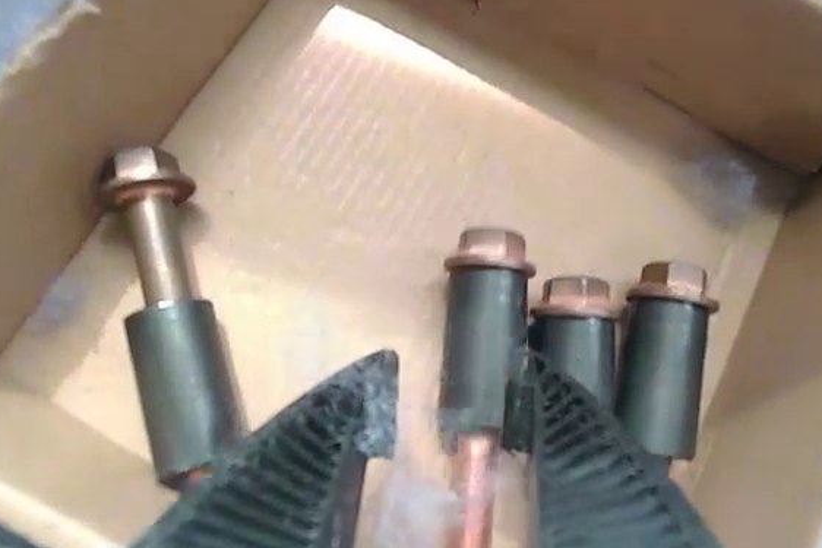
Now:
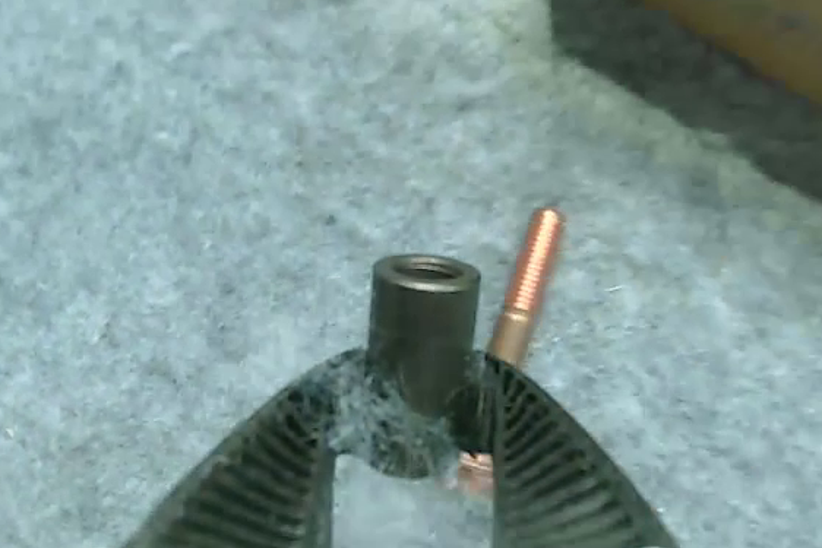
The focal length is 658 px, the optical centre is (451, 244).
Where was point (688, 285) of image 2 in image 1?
out of view
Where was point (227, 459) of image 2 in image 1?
on the gripper
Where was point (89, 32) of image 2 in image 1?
out of view
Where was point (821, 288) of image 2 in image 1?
out of view
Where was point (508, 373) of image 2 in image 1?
on the gripper
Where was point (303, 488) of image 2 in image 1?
on the gripper
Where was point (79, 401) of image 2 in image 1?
out of view
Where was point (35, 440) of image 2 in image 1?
out of view
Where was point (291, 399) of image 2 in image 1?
on the gripper
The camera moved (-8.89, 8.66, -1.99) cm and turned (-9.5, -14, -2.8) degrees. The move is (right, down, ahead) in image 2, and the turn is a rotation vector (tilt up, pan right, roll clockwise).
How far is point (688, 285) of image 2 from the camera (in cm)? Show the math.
Same point in image 1: out of view, so can't triangulate
Depth by eye ≈ 17.3 cm
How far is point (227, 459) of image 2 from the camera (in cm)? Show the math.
Same point in image 1: it moves with the camera, so can't triangulate
Depth by eye ≈ 9.2 cm
